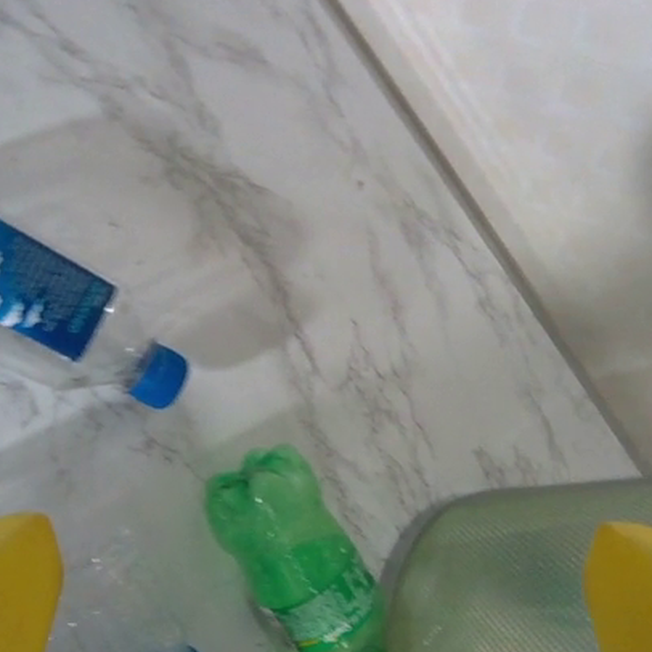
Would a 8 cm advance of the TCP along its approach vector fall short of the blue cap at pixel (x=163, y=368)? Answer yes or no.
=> yes
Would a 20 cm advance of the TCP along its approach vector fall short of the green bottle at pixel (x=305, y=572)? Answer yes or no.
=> no
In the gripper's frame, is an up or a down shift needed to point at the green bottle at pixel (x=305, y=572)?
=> down
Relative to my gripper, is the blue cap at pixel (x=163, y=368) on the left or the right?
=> left
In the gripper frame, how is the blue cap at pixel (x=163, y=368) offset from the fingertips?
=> 7.6 cm to the left; 8.8 cm down; 19.2 cm forward
